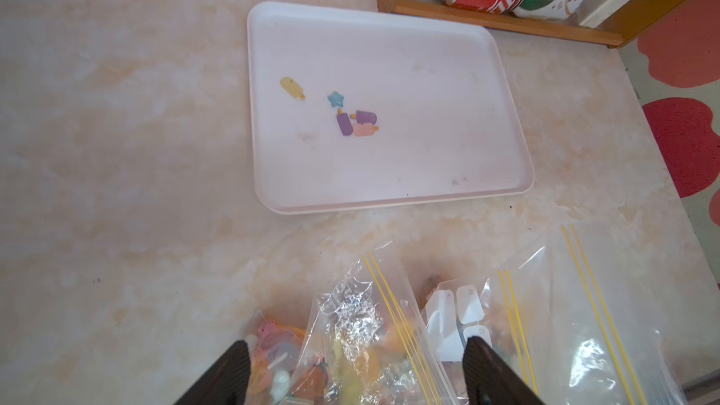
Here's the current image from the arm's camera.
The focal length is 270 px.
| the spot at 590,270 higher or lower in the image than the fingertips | higher |
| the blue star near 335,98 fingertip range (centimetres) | 30.7 |
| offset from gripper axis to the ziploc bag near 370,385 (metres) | 0.012 right and 0.109 down |
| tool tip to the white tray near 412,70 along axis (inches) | 14.3 |
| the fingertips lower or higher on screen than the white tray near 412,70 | lower |
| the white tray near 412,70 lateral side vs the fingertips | right |
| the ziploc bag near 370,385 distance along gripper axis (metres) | 0.052 |
